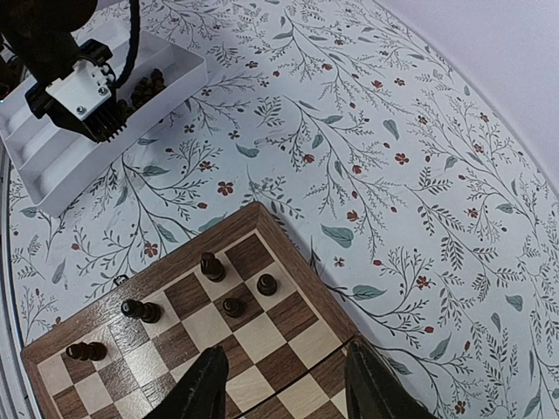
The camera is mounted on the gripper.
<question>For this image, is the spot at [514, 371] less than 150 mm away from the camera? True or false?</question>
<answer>False</answer>
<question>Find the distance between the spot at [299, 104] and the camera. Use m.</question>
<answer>0.349 m</answer>
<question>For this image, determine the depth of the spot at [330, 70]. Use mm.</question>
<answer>382 mm</answer>
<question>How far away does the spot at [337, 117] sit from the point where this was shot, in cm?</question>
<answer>34.3 cm</answer>
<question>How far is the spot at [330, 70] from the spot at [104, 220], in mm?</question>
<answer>343 mm</answer>
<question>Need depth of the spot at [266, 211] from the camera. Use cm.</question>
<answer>26.0 cm</answer>
